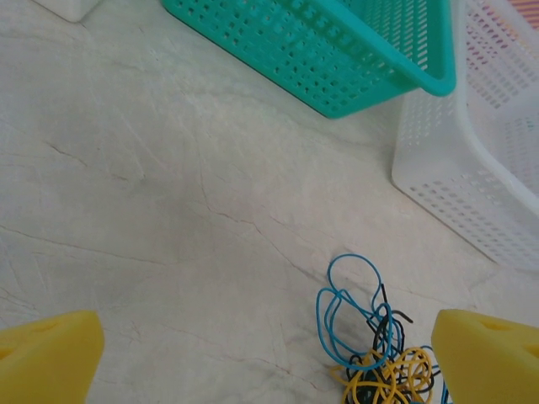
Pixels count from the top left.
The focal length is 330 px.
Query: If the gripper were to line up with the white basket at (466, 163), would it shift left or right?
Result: Right, judging by the image.
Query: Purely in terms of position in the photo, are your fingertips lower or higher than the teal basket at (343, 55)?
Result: In the photo, the fingertips appear lower than the teal basket at (343, 55).
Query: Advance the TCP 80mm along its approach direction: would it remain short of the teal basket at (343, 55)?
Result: yep
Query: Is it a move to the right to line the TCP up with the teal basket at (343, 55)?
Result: yep
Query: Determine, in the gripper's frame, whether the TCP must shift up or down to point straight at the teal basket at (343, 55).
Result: You'd move up.
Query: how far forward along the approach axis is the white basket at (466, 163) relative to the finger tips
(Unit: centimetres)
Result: I'd say 17.3cm.
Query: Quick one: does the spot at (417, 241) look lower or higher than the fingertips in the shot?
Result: The spot at (417, 241) is higher in the shot.
